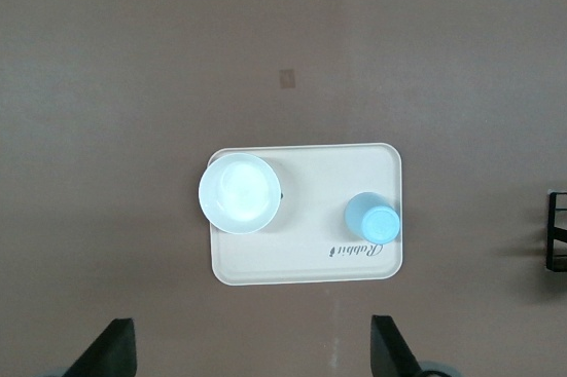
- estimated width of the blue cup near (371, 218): 59 mm
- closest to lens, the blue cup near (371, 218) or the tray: The blue cup
